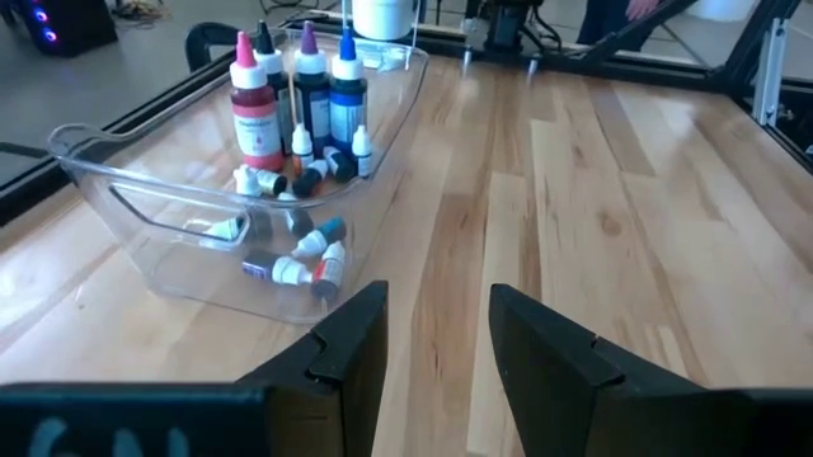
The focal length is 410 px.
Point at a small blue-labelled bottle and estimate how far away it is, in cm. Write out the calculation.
Pixel: (348, 83)
Opposite edges: (348, 28), (348, 156)
Size in pixels = 156 - 28 = 128 px
Physical size ~ 11.1 cm
Distance from the camera = focal length * physical size / size in pixels = 410 * 11.1 / 128 = 35.6 cm
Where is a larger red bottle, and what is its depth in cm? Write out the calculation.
Pixel: (252, 103)
Opposite edges: (233, 105), (273, 99)
Size in pixels = sqrt((273 - 233)**2 + (105 - 99)**2) = 40 px
Physical size ~ 3.2 cm
Distance from the camera = focal length * physical size / size in pixels = 410 * 3.2 / 40 = 32.8 cm
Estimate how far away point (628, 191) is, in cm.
41.4
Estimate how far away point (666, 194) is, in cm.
41.3
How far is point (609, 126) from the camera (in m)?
0.531
